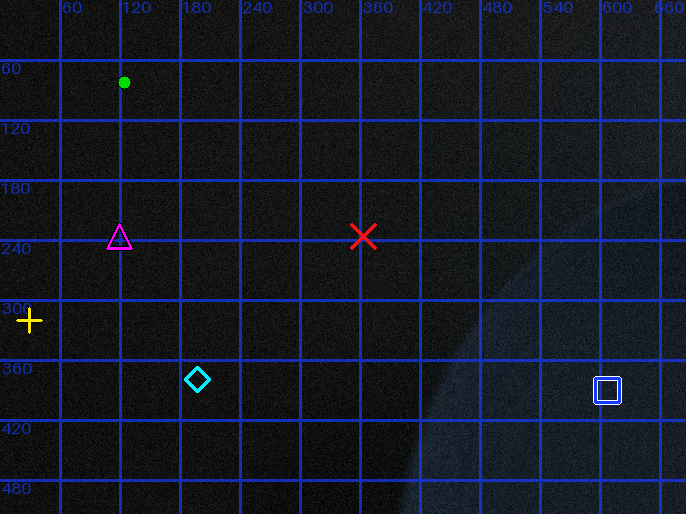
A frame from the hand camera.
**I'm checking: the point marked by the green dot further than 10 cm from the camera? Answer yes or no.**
Yes.

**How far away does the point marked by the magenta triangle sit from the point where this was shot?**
Along the camera's viewing axis, the point marked by the magenta triangle is 20.5 cm out.

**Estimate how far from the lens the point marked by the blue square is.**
The distance between the lens and the point marked by the blue square is 19.4 cm.

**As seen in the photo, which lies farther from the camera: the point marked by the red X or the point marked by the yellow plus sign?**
Given the point marked by the red X and the point marked by the yellow plus sign, the farther one from the lens is the point marked by the red X.

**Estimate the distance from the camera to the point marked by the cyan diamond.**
In this image, the depth of the point marked by the cyan diamond is roughly 20.7 cm.

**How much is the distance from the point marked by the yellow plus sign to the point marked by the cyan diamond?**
The point marked by the yellow plus sign and the point marked by the cyan diamond are 5.8 cm apart.

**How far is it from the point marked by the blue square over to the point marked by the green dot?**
Straight-line distance, the point marked by the blue square to the point marked by the green dot: 19.8 cm.

